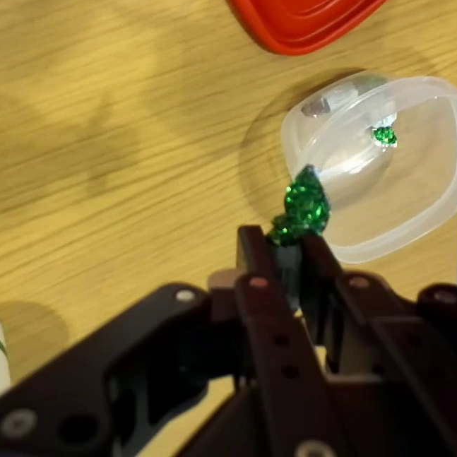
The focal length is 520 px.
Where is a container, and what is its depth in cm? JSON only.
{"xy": [397, 187], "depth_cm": 43.2}
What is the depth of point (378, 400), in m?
0.09
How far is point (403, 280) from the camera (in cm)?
50.8
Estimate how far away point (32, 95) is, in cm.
30.2
